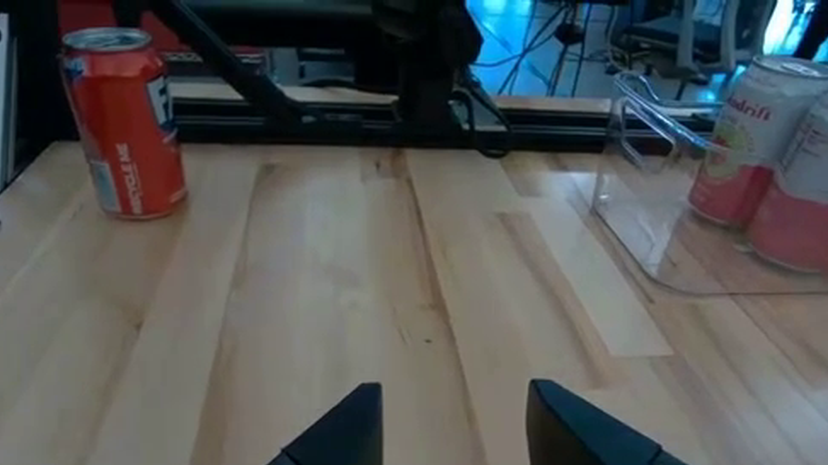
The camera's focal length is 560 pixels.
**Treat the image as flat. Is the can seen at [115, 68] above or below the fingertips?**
Above

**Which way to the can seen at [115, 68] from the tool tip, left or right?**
Left

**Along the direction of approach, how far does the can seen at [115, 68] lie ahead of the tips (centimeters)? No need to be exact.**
29 cm

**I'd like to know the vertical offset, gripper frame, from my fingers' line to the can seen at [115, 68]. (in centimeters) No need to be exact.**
Up 8 cm

